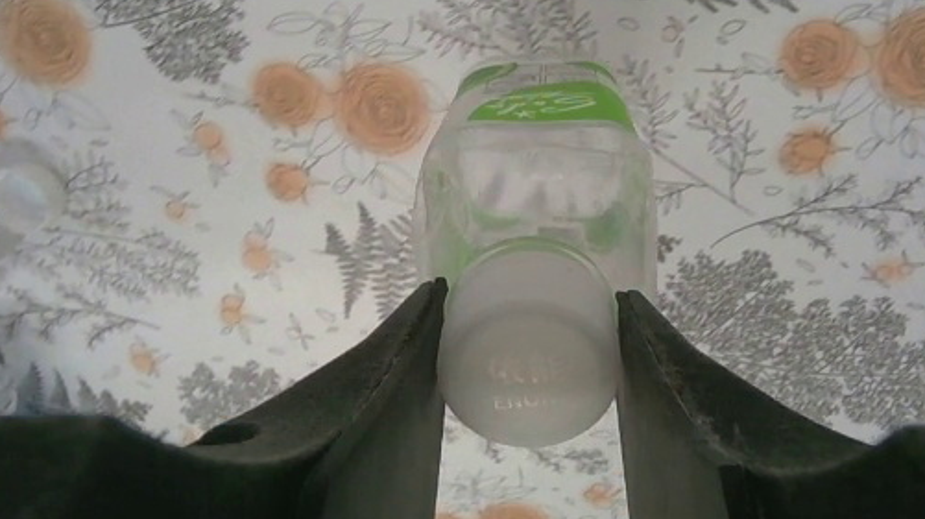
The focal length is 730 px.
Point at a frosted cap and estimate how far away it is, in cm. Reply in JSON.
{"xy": [23, 194], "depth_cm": 31.8}
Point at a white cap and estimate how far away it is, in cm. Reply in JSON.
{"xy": [530, 338], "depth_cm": 12.8}
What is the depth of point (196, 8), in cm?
29.3
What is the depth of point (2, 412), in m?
0.391
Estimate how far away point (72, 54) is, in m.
0.306
